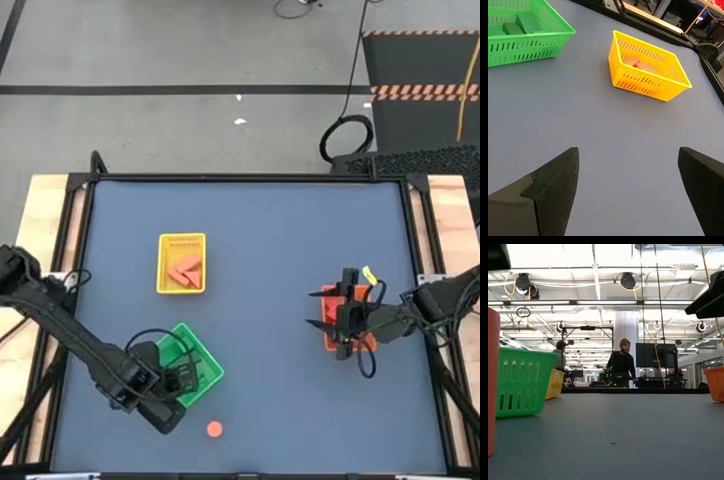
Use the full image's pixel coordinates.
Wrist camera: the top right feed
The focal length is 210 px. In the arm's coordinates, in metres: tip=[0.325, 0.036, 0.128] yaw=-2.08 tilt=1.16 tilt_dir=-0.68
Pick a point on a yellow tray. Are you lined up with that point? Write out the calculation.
Yellow tray: pixel (649, 65)
Spot straight below the gripper: (564, 233)
Offset right in the picture ≈ 0.130 m
Offset up in the picture ≈ 0.340 m
Picture right, in the arm's axes = (cos(yaw), sin(yaw)) = (cos(-2.08), sin(-2.08)) = (-0.487, -0.873)
Picture up, in the arm's axes = (-sin(yaw), cos(yaw)) = (0.873, -0.487)
Move = offset right · picture right + offset up · picture up = 0.130 · (-0.487, -0.873) + 0.340 · (0.873, -0.487) = (0.234, -0.279) m
New position = tip + move = (0.325, 0.036) + (0.234, -0.279) = (0.559, -0.243) m
Length of the move = √(0.234² + (-0.279)²) = 0.364 m
Lined up (within 0.02 m)? 0.364 ≥ 0.02, so no
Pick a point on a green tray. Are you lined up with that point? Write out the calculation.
Green tray: pixel (510, 29)
Spot straight below the gripper: (564, 233)
Offset right in the picture ≈ -0.140 m
Offset up in the picture ≈ 0.281 m
Picture right, in the arm's axes = (cos(yaw), sin(yaw)) = (cos(-2.08), sin(-2.08)) = (-0.487, -0.873)
Picture up, in the arm's axes = (-sin(yaw), cos(yaw)) = (0.873, -0.487)
Move = offset right · picture right + offset up · picture up = -0.140 · (-0.487, -0.873) + 0.281 · (0.873, -0.487) = (0.313, -0.015) m
New position = tip + move = (0.325, 0.036) + (0.313, -0.015) = (0.638, 0.021) m
Length of the move = √(0.313² + (-0.015)²) = 0.313 m
Lined up (within 0.02 m)? 0.313 ≥ 0.02, so no
